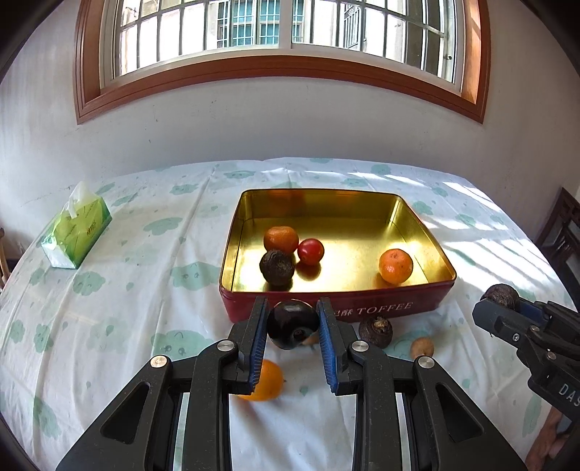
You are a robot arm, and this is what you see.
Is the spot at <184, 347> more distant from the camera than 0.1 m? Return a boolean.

true

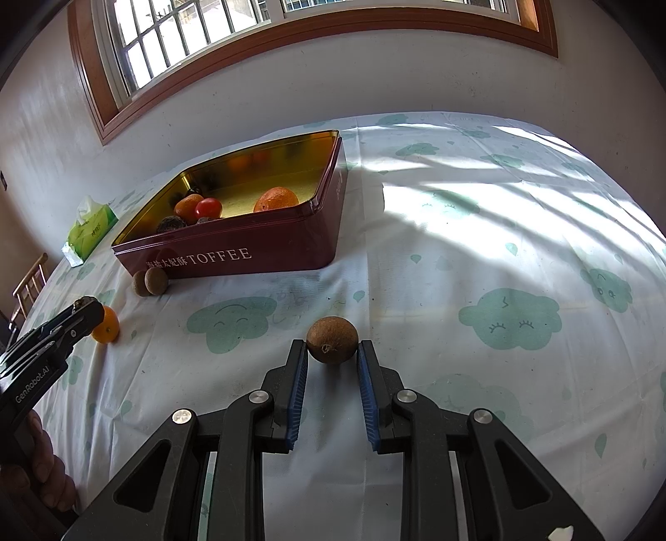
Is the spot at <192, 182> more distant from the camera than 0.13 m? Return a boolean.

true

